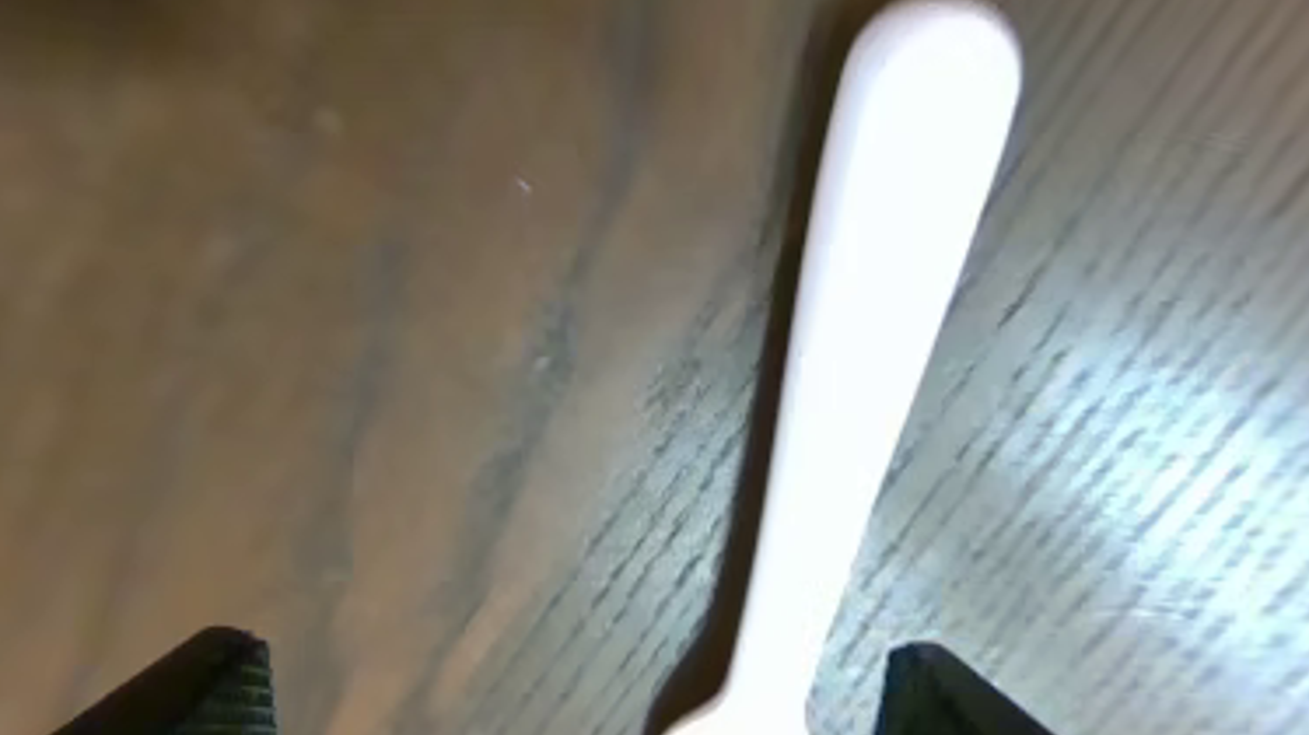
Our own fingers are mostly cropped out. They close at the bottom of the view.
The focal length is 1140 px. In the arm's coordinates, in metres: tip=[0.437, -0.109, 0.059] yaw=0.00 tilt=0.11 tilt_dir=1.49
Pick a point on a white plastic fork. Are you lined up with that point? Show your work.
White plastic fork: pixel (932, 75)
Spot straight below the gripper: (565, 400)
Gap right in the picture ≈ 0.045 m
Gap up in the picture ≈ 0.046 m
Picture right, in the arm's axes = (cos(yaw), sin(yaw)) = (cos(0.00), sin(0.00)) = (1.000, 0.000)
Picture up, in the arm's axes = (-sin(yaw), cos(yaw)) = (0.000, 1.000)
Move = gap right × picture right + gap up × picture up = 0.045 × (1.000, 0.000) + 0.046 × (0.000, 1.000) = (0.045, 0.046) m
New position = tip + move = (0.437, -0.109) + (0.045, 0.046) = (0.482, -0.063) m
Distance to move = √(0.045² + 0.046²) = 0.064 m
Lined up (within 0.02 m)? 0.064 ≥ 0.02, so no
